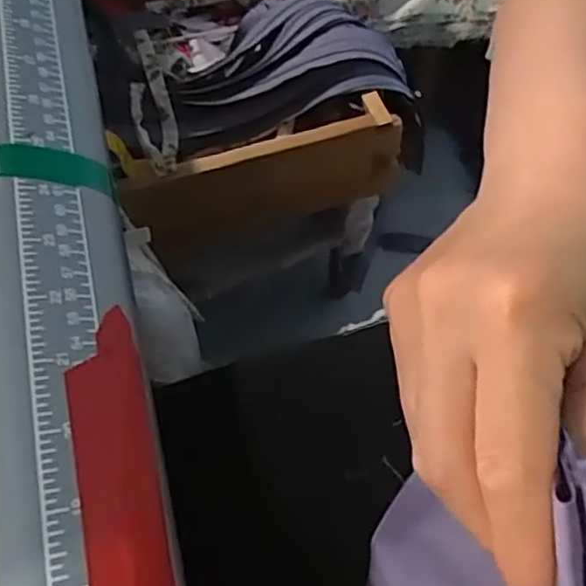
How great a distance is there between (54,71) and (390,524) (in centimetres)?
25.0

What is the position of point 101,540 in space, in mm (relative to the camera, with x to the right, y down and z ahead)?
(-58, 76, 227)

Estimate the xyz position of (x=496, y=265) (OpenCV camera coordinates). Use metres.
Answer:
(0.053, -0.007, 0.171)

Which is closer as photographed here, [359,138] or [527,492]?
[527,492]

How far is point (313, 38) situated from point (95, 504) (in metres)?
0.514

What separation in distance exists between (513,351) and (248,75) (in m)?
0.525

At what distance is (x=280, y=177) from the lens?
630 mm

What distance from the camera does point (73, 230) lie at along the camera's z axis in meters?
0.281

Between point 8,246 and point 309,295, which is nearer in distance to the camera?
point 8,246

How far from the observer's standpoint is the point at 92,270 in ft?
0.906

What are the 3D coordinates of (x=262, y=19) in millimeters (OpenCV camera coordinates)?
(-31, -277, 674)

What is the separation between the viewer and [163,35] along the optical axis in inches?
27.03

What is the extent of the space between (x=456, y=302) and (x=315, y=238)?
0.704 metres

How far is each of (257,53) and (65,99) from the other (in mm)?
360

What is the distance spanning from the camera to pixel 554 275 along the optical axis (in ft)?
0.550

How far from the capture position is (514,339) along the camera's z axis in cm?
16.1

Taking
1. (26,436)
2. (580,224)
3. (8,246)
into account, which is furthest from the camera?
(8,246)

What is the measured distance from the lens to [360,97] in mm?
621

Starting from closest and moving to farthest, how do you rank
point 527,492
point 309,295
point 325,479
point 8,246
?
point 527,492 < point 8,246 < point 325,479 < point 309,295

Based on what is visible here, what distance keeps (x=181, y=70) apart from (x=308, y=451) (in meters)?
0.421

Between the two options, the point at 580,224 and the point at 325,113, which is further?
the point at 325,113

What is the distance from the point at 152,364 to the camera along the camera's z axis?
47.1cm

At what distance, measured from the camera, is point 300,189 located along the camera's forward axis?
2.161ft
